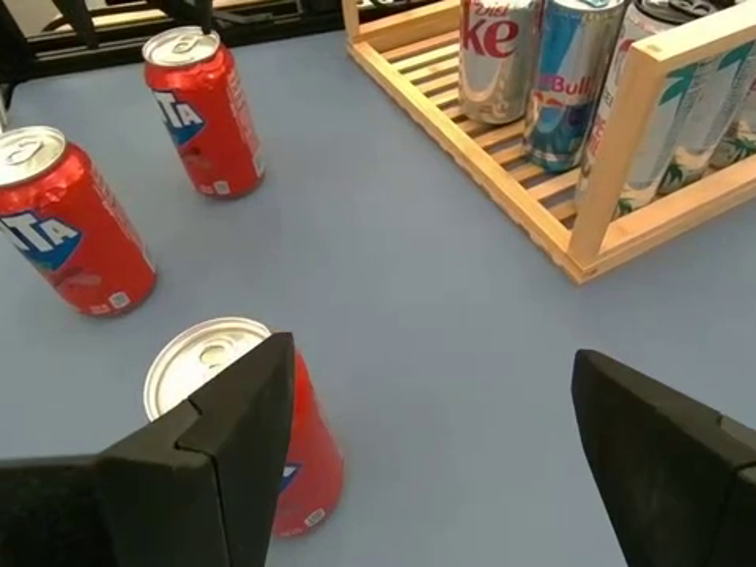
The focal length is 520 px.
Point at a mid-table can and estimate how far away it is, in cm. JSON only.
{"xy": [214, 340], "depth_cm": 20.6}
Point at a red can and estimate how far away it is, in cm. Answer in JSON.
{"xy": [43, 197], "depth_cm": 28.4}
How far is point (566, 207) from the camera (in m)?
0.408
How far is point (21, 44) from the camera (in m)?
0.571
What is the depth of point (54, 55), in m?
0.589
